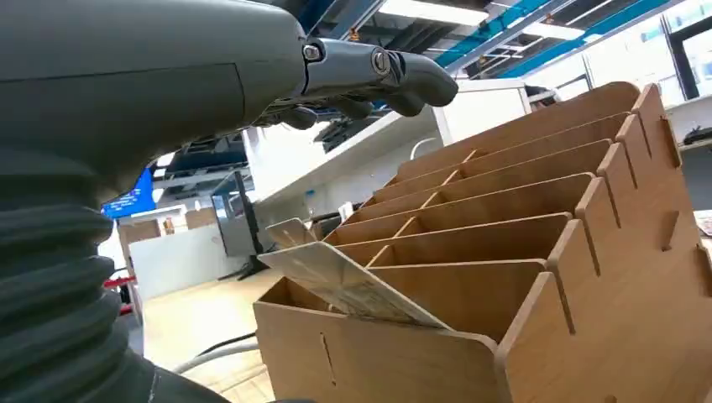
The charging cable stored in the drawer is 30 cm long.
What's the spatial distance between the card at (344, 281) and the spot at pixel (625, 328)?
3.6 inches
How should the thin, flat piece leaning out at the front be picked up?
Pinch it gently by its raised edge and lift it out without bending it.
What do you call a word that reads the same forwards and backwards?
A word that reads the same both ways is called a palindrome.
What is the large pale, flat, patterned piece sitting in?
The front slot of the wooden organizer
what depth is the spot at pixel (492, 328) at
4.8 inches
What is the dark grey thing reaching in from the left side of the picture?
A robot hand and arm
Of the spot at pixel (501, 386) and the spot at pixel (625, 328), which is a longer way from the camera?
the spot at pixel (625, 328)
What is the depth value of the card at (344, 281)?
4.3 inches
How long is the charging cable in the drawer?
The charging cable in the drawer is 30 cm long.
